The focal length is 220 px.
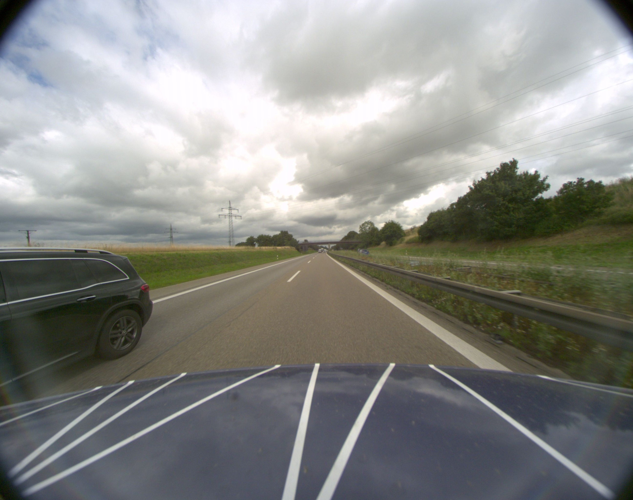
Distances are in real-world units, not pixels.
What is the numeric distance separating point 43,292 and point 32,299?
0.39 feet

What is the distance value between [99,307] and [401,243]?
63.5 meters

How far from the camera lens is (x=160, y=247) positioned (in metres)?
20.3

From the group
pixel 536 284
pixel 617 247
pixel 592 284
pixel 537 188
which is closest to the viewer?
pixel 592 284

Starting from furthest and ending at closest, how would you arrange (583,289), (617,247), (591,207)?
1. (591,207)
2. (617,247)
3. (583,289)

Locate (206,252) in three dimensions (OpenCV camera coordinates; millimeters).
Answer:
(-12348, -22, 24623)

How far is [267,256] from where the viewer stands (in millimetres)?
45492

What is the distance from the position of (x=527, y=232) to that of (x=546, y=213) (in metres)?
2.57

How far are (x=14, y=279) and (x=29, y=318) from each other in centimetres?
47

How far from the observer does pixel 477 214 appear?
27571 millimetres

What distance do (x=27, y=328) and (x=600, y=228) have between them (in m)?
29.6

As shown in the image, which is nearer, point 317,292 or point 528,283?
point 528,283

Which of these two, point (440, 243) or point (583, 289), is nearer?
point (583, 289)

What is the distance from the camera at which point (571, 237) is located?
18688 mm

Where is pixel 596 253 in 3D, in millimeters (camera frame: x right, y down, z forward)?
(19457, 99, 15546)

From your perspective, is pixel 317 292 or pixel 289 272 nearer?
pixel 317 292

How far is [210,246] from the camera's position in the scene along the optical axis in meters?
29.1

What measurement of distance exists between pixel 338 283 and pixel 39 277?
9.38 m

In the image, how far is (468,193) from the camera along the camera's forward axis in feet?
101

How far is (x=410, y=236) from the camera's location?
195 feet

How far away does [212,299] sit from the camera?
8130mm

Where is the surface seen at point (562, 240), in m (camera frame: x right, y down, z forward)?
(21.01, -1.02, 19.06)

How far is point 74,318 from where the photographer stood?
2.78 m
